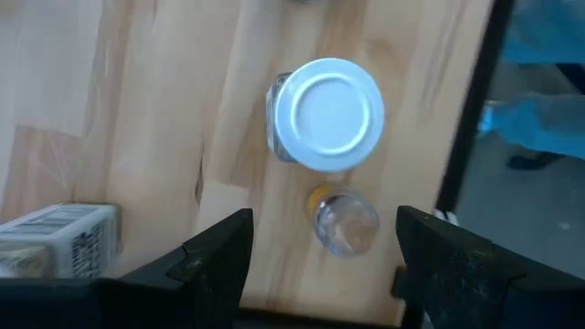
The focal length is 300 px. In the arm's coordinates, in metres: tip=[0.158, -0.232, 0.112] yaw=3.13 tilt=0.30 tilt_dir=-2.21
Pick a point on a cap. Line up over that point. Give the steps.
Cap: at (330, 101)
Going straight down, the gripper lands at: (281, 175)
Error right in the picture ~ 0.007 m
Error up in the picture ~ 0.043 m
Picture right, in the arm's axes = (cos(yaw), sin(yaw)) = (cos(3.13), sin(3.13)) = (-1.000, 0.012)
Picture up, in the arm's axes = (-sin(yaw), cos(yaw)) = (-0.012, -1.000)
Move = error right * picture right + error up * picture up = 0.007 * (-1.000, 0.012) + 0.043 * (-0.012, -1.000) = (-0.008, -0.043) m
Target = tip + move = (0.158, -0.232) + (-0.008, -0.043) = (0.150, -0.275) m
Length of the move = sqrt((-0.008)**2 + (-0.043)**2) = 0.044 m
Lined up already (within 0.02 m)? 0.044 >= 0.02, so no
